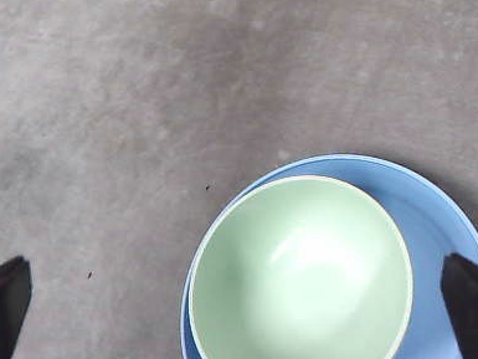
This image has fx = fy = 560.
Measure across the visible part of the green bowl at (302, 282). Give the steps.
Physical size ≈ 13.3 cm
Opposite edges: (190, 293), (411, 293)
Size in pixels = 411 - 190 = 221 px
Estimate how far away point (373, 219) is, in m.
0.34
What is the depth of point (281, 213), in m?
0.38
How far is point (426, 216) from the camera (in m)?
0.36
